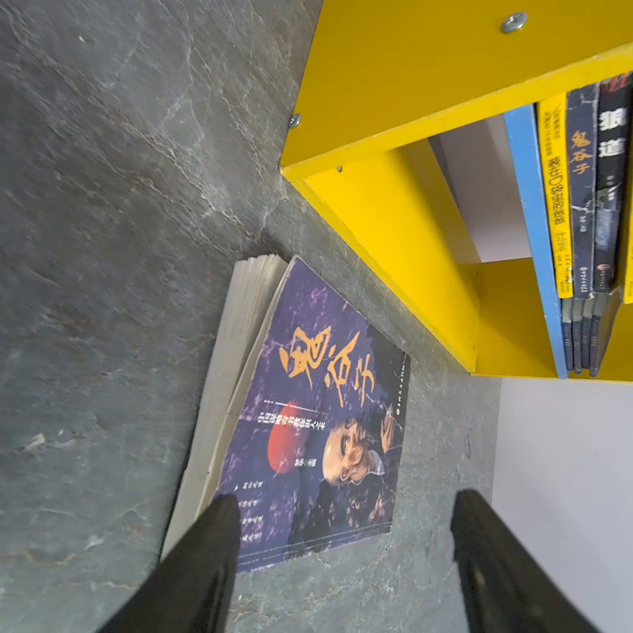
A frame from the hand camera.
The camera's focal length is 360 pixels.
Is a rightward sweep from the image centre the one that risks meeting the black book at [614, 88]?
Yes
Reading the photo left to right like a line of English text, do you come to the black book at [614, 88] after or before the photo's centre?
After
